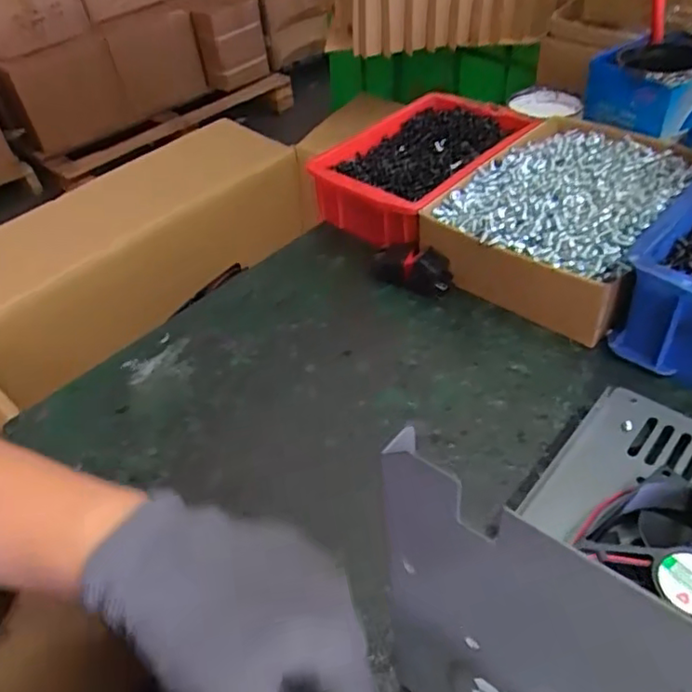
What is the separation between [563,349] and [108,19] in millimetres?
2556

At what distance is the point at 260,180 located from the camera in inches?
35.22

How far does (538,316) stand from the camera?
46.1 centimetres

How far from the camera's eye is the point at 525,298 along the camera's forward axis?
460 mm

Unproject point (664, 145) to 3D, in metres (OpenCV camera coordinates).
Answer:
(0.276, -0.174, 0.536)

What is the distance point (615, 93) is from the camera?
56.7 cm

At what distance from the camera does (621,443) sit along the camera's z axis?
0.367m

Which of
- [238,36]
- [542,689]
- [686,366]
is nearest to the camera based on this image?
[542,689]

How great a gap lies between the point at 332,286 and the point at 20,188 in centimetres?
194.5

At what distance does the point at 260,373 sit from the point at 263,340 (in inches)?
1.50

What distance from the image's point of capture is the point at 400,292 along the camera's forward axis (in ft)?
1.668

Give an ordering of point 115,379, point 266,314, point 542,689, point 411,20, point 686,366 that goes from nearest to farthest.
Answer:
1. point 542,689
2. point 686,366
3. point 115,379
4. point 266,314
5. point 411,20

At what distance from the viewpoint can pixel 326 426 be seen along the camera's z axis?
41.8 cm

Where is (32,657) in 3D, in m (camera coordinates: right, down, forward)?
(-0.250, 0.248, 0.492)

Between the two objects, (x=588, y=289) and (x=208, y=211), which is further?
(x=208, y=211)

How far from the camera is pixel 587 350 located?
0.449 m

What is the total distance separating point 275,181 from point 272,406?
0.549 m

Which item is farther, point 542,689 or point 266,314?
point 266,314

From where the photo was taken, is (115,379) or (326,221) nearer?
(115,379)

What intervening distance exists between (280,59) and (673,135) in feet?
7.963

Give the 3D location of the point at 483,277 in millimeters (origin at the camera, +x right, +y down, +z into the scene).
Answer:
(105, -52, 474)

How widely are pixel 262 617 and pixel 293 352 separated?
255 millimetres

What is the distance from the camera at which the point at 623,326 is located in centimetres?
42.7
